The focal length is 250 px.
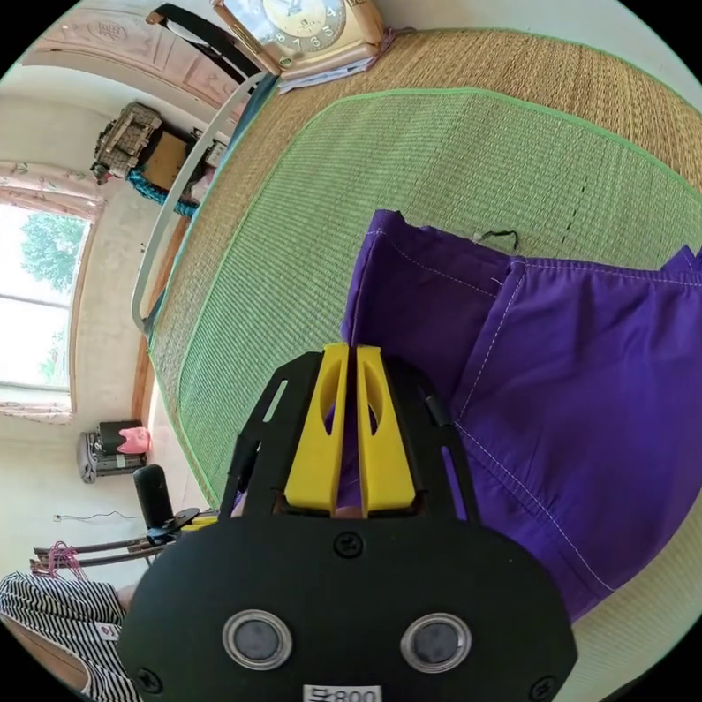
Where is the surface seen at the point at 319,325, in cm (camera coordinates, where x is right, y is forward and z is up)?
(-2.9, 22.0, 2.3)

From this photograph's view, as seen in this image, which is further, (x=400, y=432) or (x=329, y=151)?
(x=329, y=151)

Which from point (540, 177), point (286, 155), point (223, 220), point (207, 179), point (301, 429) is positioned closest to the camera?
point (301, 429)

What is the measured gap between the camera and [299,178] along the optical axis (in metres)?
0.265

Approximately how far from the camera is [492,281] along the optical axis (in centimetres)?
13.1

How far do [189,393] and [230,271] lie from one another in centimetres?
21.4

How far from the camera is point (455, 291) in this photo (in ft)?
0.452

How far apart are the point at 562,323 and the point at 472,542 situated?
12.1 cm

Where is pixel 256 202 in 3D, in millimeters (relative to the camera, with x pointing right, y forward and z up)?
(-141, 316, 221)

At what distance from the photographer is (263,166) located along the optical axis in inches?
12.84

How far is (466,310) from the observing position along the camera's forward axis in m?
0.136

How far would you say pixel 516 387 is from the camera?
119mm

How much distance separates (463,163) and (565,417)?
194 mm

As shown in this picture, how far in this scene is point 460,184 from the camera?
0.505 ft

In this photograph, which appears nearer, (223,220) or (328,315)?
(328,315)

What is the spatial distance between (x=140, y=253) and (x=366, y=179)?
2.472 metres

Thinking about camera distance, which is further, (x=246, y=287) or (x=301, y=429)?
(x=246, y=287)

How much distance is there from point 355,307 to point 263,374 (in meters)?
0.174

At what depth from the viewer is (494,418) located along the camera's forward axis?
0.403 feet

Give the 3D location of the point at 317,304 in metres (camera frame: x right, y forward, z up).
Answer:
(-0.031, 0.224, 0.043)

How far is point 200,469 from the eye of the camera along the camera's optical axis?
32.3cm

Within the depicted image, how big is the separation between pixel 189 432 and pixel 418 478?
42.3 centimetres

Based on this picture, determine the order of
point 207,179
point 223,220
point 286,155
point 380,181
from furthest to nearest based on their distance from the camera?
point 207,179, point 223,220, point 286,155, point 380,181
